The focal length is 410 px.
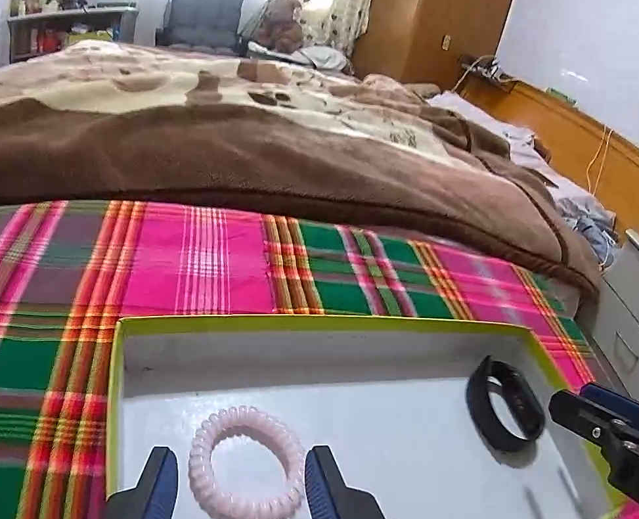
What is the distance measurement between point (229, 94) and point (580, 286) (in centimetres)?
96.2

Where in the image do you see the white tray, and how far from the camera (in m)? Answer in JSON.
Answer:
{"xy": [319, 324], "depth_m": 0.209}

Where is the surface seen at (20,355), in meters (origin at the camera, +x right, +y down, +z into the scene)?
(-0.154, 0.043, 0.162)

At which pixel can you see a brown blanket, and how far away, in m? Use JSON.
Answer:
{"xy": [198, 156], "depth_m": 0.602}

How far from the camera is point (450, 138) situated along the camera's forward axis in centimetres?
125.6

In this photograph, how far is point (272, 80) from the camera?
1212 mm

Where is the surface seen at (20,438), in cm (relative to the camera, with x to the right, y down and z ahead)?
(-13.0, 7.3, 12.8)

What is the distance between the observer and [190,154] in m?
0.60

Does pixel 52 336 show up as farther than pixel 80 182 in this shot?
No

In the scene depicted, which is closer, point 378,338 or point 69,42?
point 378,338

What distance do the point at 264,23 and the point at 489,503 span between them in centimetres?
276.4

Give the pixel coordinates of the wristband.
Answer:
(504,410)

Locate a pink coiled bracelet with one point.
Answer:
(247, 468)

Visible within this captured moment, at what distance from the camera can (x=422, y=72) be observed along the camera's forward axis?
2.06 meters

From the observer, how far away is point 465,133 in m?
1.31

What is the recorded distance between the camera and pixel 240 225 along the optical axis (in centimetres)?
32.0

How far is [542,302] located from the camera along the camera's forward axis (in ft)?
1.32

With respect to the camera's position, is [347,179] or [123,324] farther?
[347,179]

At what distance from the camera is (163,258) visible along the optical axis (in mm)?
262

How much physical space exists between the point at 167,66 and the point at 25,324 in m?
1.09

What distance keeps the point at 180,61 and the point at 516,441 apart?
1338 millimetres
